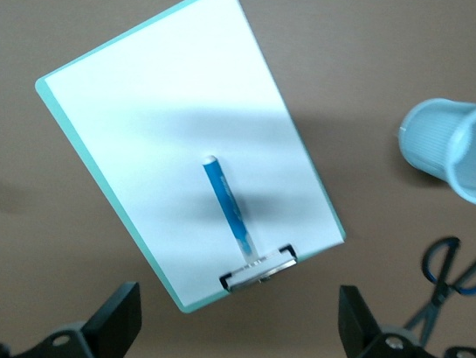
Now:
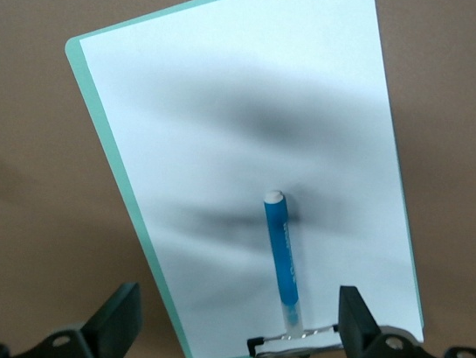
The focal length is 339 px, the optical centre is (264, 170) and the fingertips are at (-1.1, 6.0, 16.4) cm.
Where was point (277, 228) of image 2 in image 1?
[216, 181]
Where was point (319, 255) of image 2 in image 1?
[253, 196]
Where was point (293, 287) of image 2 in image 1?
[239, 223]
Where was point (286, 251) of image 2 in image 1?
[227, 197]
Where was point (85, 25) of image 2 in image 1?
[46, 68]
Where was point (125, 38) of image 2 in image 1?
[78, 72]
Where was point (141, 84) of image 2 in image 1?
[97, 102]
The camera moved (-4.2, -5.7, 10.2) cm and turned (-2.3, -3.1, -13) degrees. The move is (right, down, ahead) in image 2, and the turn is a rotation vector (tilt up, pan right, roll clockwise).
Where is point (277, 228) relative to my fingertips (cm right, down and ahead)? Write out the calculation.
Same point in image 1: (216, 181)
Lens distortion: small
With the camera's turn undone = (216, 181) rotated by (2.3, 3.1, 13) degrees = (235, 159)
Disparity in y = 159 − 228 = -69 px
Pixels from centre = 159 − 170 = -11 px
Depth = (focal length × move down − pixels from centre × move ahead) ÷ disparity = (339 × (-5.7) − (-11) × 10.2) ÷ (-69) = (-1932.3 − (-112.2)) ÷ (-69) = -1820.1 ÷ (-69) = 26.4 cm
Right of the camera = (x − centre x) × depth ÷ focal length = (277 − 264) × 26.4 ÷ 339 = 1.0 cm
Down from the camera = (y − centre y) × depth ÷ focal length = (228 − 170) × 26.4 ÷ 339 = 4.5 cm
From the fingertips = (right, down, depth) − fingertips = (1.0, 4.5, 26.4) − (-1.1, 6.0, 16.4) = (2.1, -1.5, 10.0) cm
Would the fingertips close on that exact spot? no
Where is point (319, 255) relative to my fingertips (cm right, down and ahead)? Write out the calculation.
Same point in image 1: (253, 196)
Lens distortion: small
With the camera's turn undone = (253, 196) rotated by (2.3, 3.1, 13) degrees = (267, 181)
Disparity in y = 181 − 255 = -74 px
Pixels from centre = 181 − 170 = 11 px
Depth = (focal length × move down − pixels from centre × move ahead) ÷ disparity = (339 × (-5.7) − 11 × 10.2) ÷ (-74) = (-1932.3 − 112.2) ÷ (-74) = -2044.5 ÷ (-74) = 27.6 cm
Right of the camera = (x − centre x) × depth ÷ focal length = (319 − 264) × 27.6 ÷ 339 = 4.5 cm
Down from the camera = (y − centre y) × depth ÷ focal length = (255 − 170) × 27.6 ÷ 339 = 6.9 cm
From the fingertips = (right, down, depth) − fingertips = (4.5, 6.9, 27.6) − (-1.1, 6.0, 16.4) = (5.6, 0.9, 11.2) cm
Would the fingertips close on that exact spot? no
